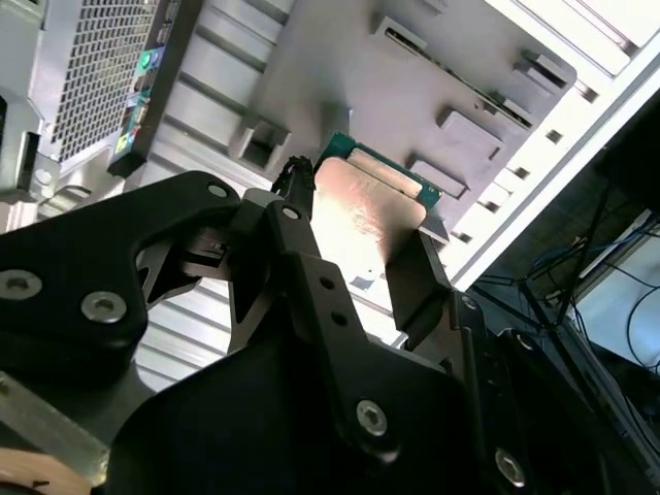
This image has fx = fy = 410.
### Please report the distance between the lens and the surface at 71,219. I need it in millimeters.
79 millimeters

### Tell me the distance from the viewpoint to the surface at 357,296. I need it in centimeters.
44.7 centimeters

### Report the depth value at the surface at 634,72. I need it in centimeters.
32.2 centimeters

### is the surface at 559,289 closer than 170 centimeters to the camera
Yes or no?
Yes

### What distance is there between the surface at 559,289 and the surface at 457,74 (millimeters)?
1265 millimeters

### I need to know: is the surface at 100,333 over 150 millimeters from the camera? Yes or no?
No

